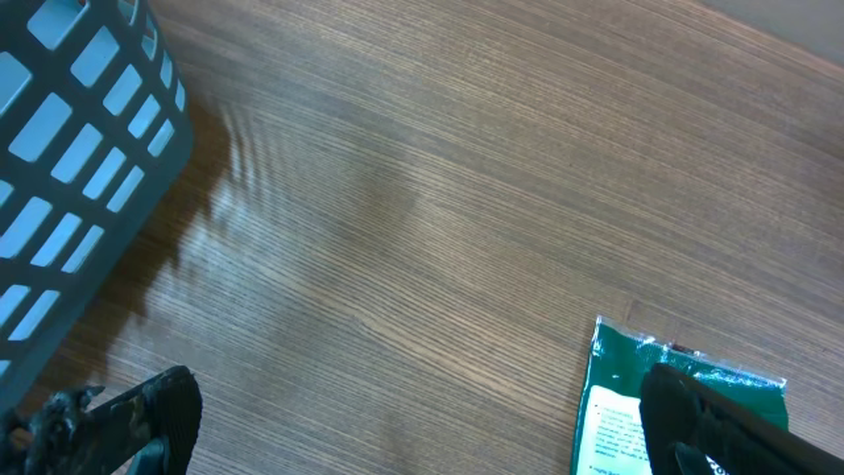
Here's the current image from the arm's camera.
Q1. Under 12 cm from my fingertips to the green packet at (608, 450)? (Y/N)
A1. N

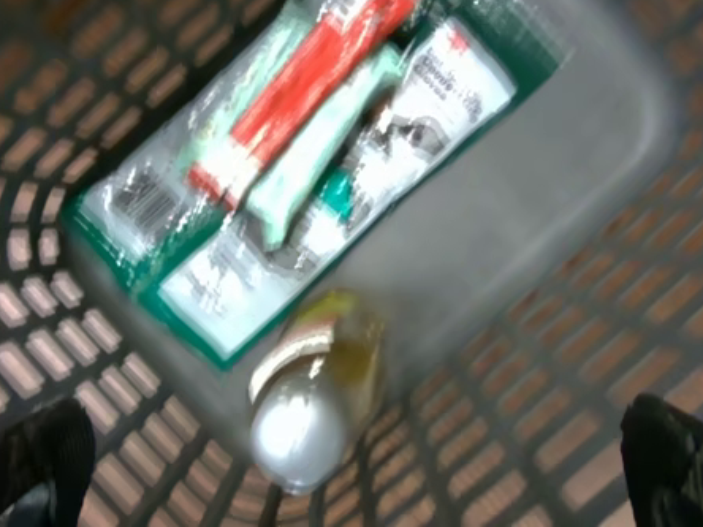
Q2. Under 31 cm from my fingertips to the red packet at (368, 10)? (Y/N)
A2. Y

